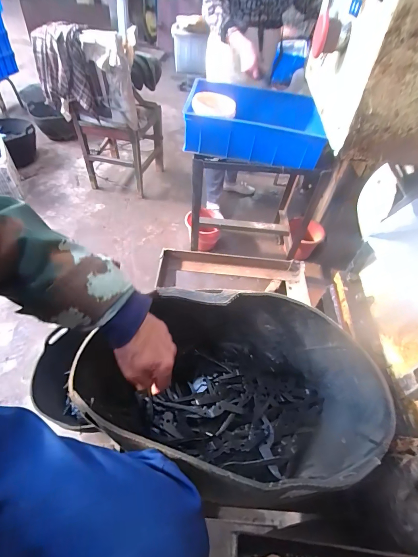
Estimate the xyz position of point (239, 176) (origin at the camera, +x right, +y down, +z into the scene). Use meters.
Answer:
(0.226, -0.745, 2.201)

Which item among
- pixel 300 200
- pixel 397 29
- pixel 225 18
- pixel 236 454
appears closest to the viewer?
pixel 397 29

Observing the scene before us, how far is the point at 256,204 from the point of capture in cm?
209.8

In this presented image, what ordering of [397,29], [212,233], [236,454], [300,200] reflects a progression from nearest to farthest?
[397,29], [236,454], [212,233], [300,200]

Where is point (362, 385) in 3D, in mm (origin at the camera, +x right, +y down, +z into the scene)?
(242, 169, 470)

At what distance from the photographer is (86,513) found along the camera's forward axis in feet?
0.790

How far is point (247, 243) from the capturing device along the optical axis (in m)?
1.870

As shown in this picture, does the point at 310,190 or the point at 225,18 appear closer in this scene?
the point at 225,18

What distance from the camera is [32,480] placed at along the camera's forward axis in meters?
0.255

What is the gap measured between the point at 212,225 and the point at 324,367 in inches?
46.84

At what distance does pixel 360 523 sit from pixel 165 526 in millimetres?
365

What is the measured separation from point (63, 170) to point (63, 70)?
1.157 metres

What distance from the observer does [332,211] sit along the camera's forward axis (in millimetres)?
1709

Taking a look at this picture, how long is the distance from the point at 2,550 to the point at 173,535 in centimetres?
12.8

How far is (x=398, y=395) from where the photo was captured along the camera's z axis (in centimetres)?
49.2

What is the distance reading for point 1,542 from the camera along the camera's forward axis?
0.229 metres

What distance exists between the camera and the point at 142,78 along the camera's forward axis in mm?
1640

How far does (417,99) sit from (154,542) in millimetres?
424

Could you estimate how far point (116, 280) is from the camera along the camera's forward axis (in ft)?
1.206

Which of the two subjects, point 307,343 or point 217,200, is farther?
point 217,200

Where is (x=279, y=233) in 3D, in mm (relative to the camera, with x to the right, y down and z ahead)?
(384, -247, 1625)

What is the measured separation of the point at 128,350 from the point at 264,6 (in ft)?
4.803
